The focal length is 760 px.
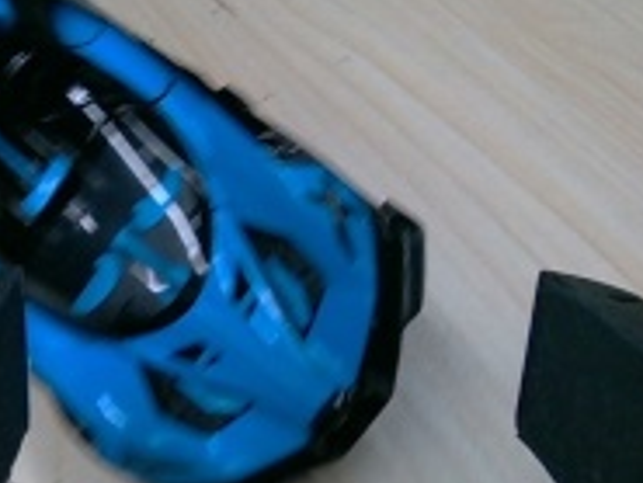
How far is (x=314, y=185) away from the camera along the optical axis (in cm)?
13.2

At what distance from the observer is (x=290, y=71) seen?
22.1 cm

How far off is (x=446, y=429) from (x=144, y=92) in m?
0.090

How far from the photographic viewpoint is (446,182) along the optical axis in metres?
0.197

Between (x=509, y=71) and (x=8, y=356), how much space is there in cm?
17.4

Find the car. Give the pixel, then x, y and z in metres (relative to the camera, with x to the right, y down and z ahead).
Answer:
[161,262], at (-0.028, 0.004, 0.130)

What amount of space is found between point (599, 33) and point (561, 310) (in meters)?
0.159

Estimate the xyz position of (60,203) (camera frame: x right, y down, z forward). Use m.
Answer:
(-0.049, -0.007, 0.137)

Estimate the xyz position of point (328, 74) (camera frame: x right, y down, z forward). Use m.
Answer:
(0.001, -0.048, 0.220)

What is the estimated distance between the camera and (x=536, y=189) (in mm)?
196

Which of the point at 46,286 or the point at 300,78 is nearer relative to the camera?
the point at 46,286

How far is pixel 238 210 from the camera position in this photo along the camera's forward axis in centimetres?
13.0

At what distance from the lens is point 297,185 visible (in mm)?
131

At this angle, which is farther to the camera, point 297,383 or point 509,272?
point 509,272

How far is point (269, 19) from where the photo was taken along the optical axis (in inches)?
9.25

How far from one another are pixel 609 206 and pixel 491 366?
2.17 inches

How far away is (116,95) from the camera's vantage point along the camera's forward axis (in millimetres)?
140

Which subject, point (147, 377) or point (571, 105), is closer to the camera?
point (147, 377)
